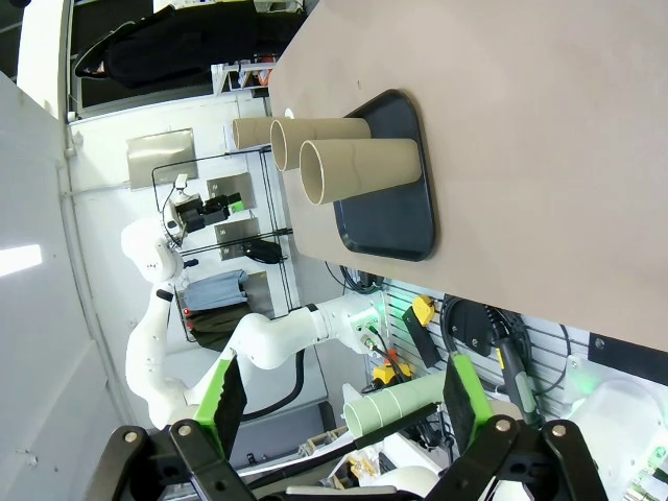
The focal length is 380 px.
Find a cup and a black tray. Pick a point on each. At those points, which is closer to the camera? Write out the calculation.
Cup: pixel (341, 169), depth ≈ 45.8 cm
Black tray: pixel (388, 223), depth ≈ 64.7 cm
Compare the depths: 45.8 < 64.7
Closer to the camera: cup
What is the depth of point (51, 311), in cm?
265.0
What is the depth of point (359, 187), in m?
0.486
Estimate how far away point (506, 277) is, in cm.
41.7
